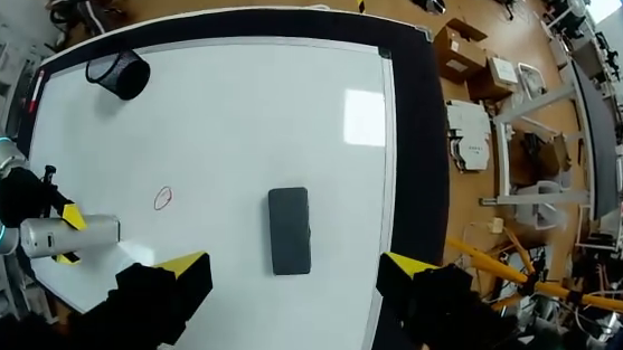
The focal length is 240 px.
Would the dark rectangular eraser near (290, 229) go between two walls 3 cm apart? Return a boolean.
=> False
